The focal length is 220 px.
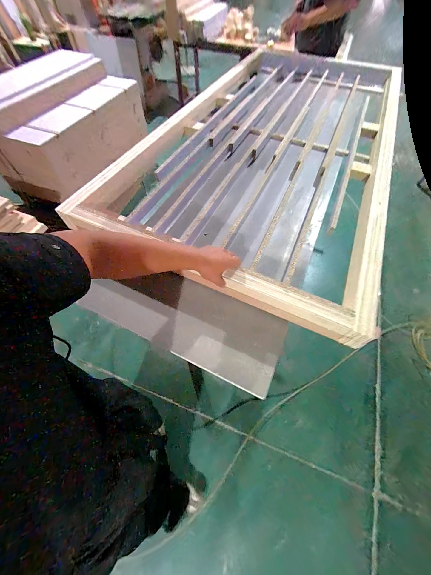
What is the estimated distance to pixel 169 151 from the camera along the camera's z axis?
1037 millimetres

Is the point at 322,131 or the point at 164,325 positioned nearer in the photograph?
the point at 164,325

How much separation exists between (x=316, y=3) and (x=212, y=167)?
1.551 metres

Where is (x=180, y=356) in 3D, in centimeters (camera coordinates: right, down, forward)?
(-9.6, 19.0, 59.0)

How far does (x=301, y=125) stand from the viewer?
45.85 inches

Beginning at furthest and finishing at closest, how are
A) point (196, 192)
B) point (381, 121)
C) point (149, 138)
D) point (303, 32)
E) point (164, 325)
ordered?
point (303, 32), point (381, 121), point (149, 138), point (196, 192), point (164, 325)

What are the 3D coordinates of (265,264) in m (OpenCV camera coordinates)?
(0.159, -0.073, 0.687)

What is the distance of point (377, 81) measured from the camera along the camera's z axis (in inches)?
54.87

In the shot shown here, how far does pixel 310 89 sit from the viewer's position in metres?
1.341

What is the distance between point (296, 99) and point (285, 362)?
153.8cm

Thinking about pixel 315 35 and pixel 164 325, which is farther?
pixel 315 35

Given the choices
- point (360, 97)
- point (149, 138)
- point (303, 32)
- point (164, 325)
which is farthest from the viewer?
point (303, 32)

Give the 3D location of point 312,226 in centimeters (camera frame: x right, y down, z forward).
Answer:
(36.6, -23.0, 81.4)

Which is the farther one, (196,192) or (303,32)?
(303,32)

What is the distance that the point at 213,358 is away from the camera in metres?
0.592

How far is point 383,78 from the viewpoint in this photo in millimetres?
1386

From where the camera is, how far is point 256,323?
24.50 inches

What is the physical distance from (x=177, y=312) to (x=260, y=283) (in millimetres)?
254

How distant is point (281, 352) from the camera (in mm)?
576

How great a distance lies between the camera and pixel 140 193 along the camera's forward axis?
1000 mm

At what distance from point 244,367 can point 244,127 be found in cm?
112.8

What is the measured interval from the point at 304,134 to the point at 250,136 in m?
0.289

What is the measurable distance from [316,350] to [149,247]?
0.488m
